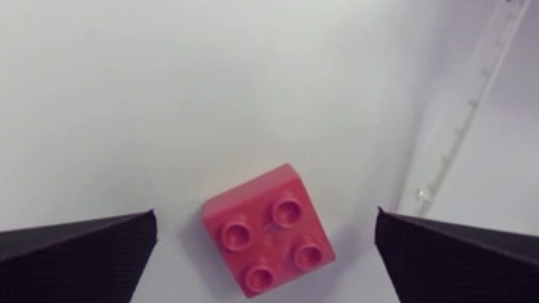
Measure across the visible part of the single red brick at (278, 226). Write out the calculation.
Physical size: about 3.1 cm
Opposite edges: (220, 254), (313, 210)
Apparent size = sqrt((313 - 220)^2 + (254 - 210)^2) = 103 px
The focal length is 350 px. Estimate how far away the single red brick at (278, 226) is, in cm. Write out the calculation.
Distance from the camera = focal length * physical size / apparent size = 350 * 3.1 / 103 = 10.5 cm
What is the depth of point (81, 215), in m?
0.114
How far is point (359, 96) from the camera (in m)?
0.119
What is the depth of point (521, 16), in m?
0.124
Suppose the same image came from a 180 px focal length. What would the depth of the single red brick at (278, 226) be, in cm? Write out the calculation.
Distance from the camera = focal length * physical size / apparent size = 180 * 3.1 / 103 = 5.4 cm
